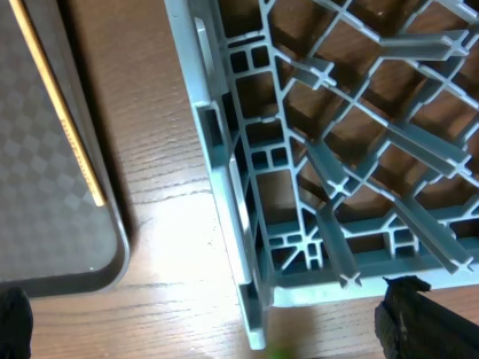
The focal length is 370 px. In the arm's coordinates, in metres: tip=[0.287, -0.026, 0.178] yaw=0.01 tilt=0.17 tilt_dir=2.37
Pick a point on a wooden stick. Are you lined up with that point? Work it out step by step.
Wooden stick: pixel (49, 79)
Spot straight below the gripper: (221, 199)
Error right in the picture ~ -0.132 m
Error up in the picture ~ 0.052 m
Picture right, in the arm's axes = (cos(yaw), sin(yaw)) = (cos(0.01), sin(0.01)) = (1.000, 0.010)
Picture up, in the arm's axes = (-sin(yaw), cos(yaw)) = (-0.010, 1.000)
Move = error right * picture right + error up * picture up = -0.132 * (1.000, 0.010) + 0.052 * (-0.010, 1.000) = (-0.133, 0.051) m
New position = tip + move = (0.287, -0.026) + (-0.133, 0.051) = (0.154, 0.025) m
Length of the move = sqrt((-0.133)**2 + 0.051**2) = 0.142 m
Lined up (within 0.02 m)? 0.142 >= 0.02, so no
